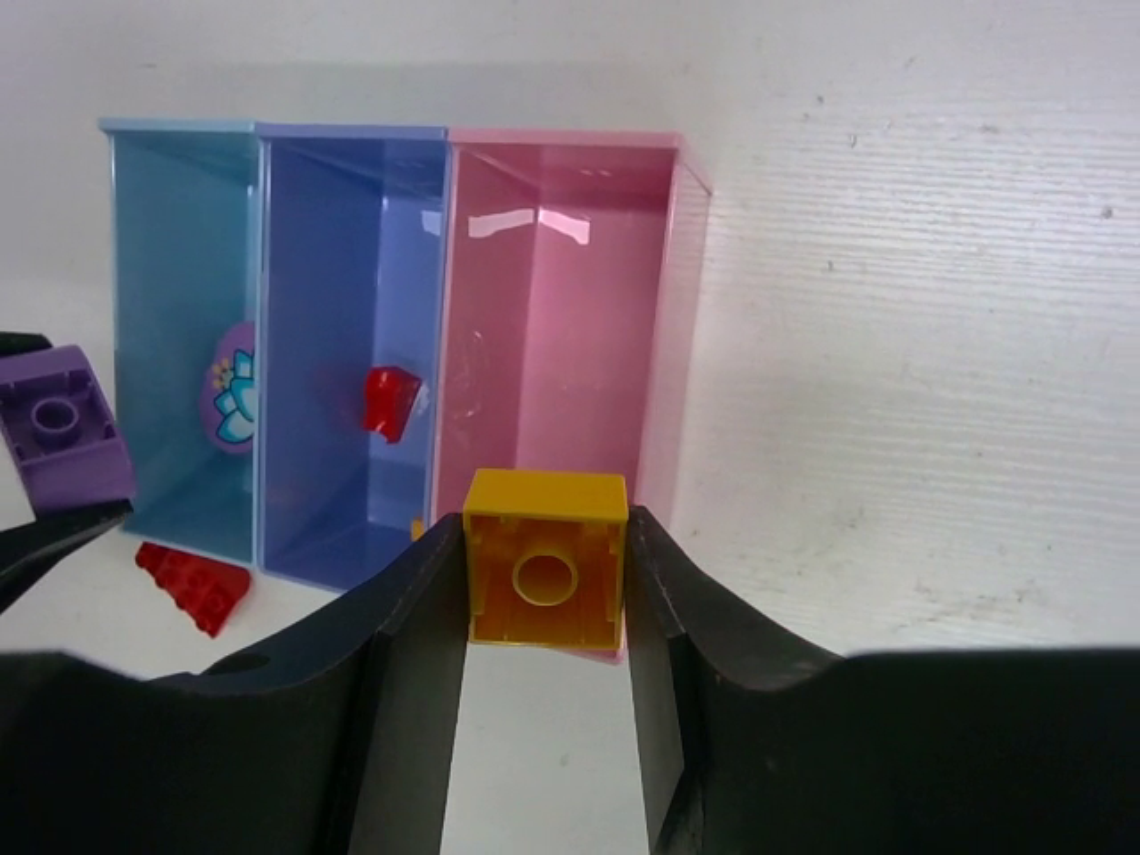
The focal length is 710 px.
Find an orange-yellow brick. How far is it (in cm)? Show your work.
Pixel: (547, 537)
Edges: (539, 645), (546, 473)
Size in pixels = sqrt((546 - 539)^2 + (645 - 473)^2) = 172 px
Real size: about 3.6 cm
Distance from the camera = focal length * real size / size in pixels = 710 * 3.6 / 172 = 14.9 cm
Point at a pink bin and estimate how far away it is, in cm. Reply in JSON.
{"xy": [554, 303], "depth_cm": 29.0}
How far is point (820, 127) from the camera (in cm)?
25.0
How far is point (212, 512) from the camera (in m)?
0.325
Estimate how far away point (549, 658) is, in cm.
32.1
